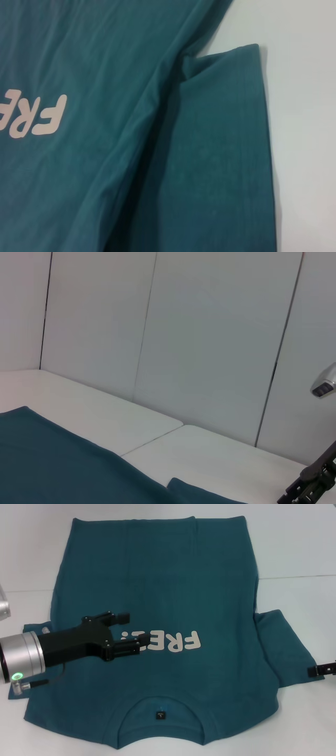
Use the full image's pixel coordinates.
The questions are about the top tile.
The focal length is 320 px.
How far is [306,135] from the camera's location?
0.229 metres

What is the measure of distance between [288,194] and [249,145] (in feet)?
0.149

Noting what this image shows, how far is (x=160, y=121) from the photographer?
281mm

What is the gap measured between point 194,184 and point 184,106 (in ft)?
0.236

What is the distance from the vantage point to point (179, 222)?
0.234m

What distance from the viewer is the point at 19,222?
0.289m

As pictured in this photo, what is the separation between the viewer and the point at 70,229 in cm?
26.5

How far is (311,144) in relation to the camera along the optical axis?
22.5 cm

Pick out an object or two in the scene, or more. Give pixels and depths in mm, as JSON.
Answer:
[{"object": "lettering", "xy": [55, 113], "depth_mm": 340}]

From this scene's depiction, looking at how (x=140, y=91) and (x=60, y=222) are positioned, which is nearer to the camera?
(x=60, y=222)

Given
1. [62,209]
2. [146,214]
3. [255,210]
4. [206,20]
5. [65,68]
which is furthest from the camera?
[65,68]

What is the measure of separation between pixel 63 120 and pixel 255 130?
195mm

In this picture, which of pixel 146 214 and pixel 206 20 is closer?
pixel 146 214

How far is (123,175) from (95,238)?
48 millimetres

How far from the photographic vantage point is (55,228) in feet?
0.890

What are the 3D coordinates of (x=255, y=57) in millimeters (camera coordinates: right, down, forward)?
(72, -61, 275)

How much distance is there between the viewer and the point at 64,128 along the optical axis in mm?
324

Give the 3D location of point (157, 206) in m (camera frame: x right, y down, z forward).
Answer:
(-0.010, 0.061, 0.245)
